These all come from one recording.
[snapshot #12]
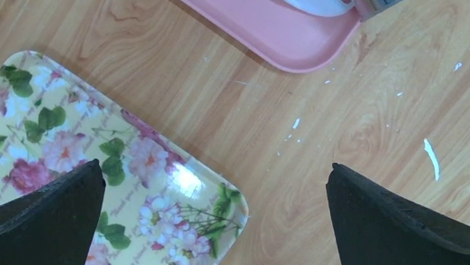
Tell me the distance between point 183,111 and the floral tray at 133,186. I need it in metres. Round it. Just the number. 0.07
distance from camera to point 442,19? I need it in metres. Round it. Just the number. 0.29
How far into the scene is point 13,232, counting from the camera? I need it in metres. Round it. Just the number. 0.08
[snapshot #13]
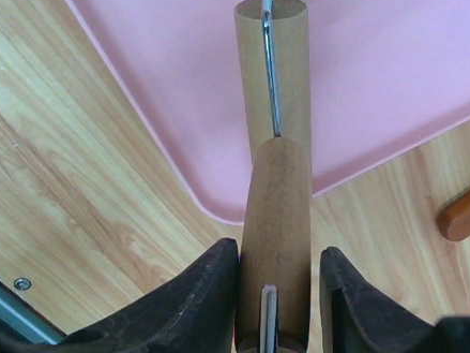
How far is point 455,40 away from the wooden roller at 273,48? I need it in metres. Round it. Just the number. 0.14
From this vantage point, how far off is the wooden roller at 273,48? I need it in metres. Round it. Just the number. 0.17
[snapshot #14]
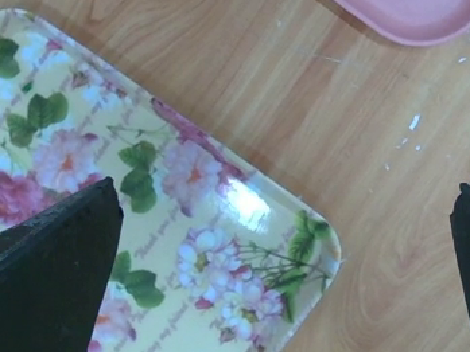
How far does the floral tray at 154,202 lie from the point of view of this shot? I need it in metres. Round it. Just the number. 0.31
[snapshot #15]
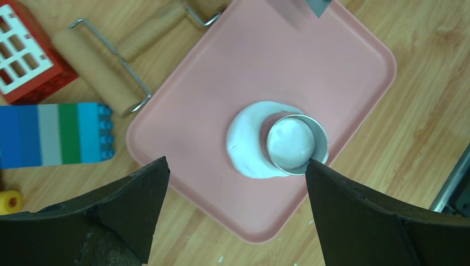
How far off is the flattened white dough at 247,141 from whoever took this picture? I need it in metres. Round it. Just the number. 0.28
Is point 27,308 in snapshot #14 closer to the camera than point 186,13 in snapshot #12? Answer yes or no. Yes
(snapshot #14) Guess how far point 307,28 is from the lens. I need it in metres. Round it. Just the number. 0.28
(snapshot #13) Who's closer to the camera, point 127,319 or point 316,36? point 127,319
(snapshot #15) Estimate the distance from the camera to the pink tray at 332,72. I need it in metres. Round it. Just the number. 0.31
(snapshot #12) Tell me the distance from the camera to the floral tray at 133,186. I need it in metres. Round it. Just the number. 0.30
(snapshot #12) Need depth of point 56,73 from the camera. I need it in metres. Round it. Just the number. 0.29
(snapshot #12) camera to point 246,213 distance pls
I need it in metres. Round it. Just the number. 0.29
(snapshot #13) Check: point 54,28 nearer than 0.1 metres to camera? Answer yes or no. No
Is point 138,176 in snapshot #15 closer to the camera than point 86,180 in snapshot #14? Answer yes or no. Yes
